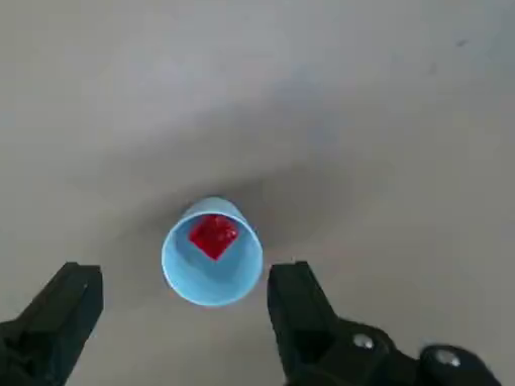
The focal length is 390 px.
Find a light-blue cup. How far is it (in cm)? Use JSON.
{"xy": [208, 282], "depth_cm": 32.5}
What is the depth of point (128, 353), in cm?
39.8
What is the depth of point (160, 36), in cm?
35.8
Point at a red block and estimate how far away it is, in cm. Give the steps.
Position in the image: (213, 234)
Edges: (199, 221), (229, 246)
Apparent size = √((229 - 199)² + (246 - 221)²) = 39 px
Physical size ≈ 3.2 cm
Depth = focal length · physical size / apparent size = 390 · 3.2 / 39 = 32.0 cm
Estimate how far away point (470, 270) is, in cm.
38.8
